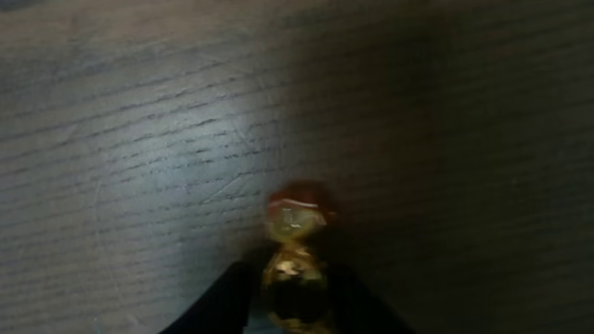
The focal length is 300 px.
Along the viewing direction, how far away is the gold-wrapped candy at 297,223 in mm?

86 mm.

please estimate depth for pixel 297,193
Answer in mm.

88 mm.

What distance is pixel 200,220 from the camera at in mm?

96 mm.

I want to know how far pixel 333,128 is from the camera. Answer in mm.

93 mm.

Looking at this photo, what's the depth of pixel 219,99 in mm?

91 mm.

